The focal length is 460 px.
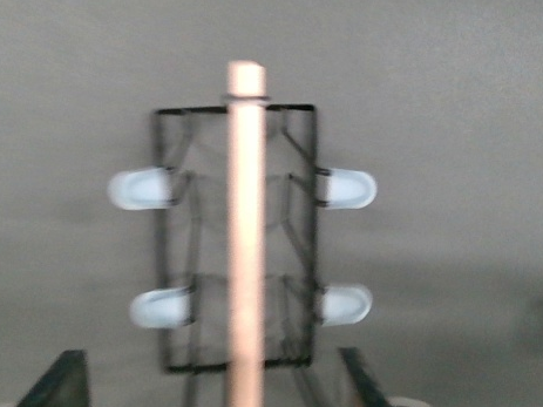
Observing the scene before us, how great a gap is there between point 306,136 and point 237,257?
0.174m

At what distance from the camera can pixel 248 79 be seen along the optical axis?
0.758 ft

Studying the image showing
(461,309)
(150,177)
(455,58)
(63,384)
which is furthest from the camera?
(461,309)

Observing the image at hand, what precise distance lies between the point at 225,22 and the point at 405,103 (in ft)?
0.539

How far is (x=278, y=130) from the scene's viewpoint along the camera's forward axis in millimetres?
384

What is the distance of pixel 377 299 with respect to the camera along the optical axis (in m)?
0.417

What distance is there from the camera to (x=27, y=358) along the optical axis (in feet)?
1.276

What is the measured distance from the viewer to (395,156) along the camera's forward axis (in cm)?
39.9

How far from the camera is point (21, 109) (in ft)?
1.177

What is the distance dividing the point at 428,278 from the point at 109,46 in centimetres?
34.0

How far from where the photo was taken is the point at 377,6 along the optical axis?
0.379 metres

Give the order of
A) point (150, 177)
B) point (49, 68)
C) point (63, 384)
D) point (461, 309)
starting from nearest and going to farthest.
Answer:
1. point (63, 384)
2. point (150, 177)
3. point (49, 68)
4. point (461, 309)

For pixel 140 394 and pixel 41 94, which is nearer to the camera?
pixel 41 94

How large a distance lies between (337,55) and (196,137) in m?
0.135

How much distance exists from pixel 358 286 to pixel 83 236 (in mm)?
245

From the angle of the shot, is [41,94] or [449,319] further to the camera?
[449,319]

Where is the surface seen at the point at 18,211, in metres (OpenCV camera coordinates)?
(-0.215, 0.007, 0.370)

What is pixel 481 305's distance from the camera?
0.429m

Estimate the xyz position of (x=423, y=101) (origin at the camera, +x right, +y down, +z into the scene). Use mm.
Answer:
(129, -87, 395)

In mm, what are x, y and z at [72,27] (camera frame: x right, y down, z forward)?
(-160, -141, 354)

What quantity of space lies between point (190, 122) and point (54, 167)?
4.72 inches

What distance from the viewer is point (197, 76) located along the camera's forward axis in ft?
1.216

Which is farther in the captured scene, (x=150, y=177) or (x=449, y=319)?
(x=449, y=319)
